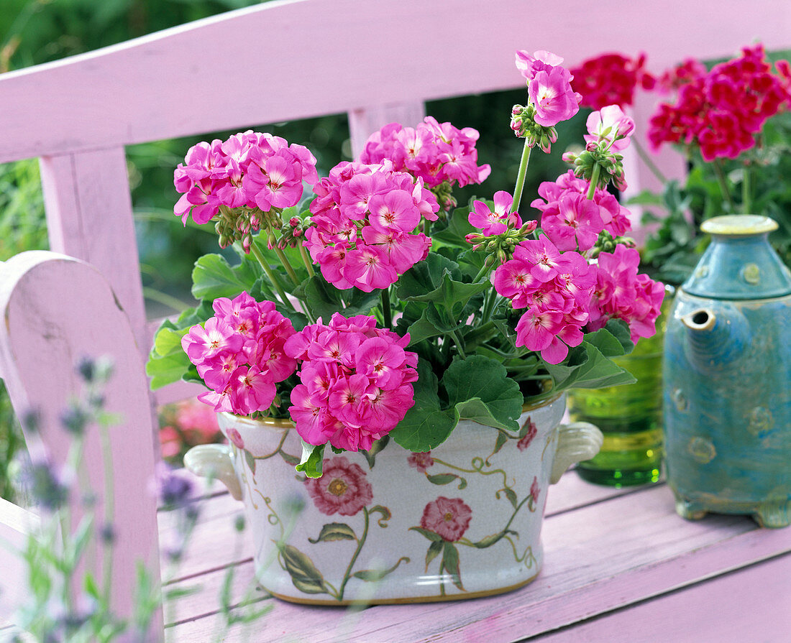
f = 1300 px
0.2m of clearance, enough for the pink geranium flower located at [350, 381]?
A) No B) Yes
B) Yes
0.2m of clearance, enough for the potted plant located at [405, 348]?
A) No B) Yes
A) No
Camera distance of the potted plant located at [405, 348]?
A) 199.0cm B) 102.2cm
B) 102.2cm
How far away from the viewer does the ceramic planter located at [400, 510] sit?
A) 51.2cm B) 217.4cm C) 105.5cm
C) 105.5cm
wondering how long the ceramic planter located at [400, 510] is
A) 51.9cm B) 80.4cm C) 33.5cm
C) 33.5cm
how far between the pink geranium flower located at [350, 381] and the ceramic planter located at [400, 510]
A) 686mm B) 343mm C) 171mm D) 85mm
C) 171mm
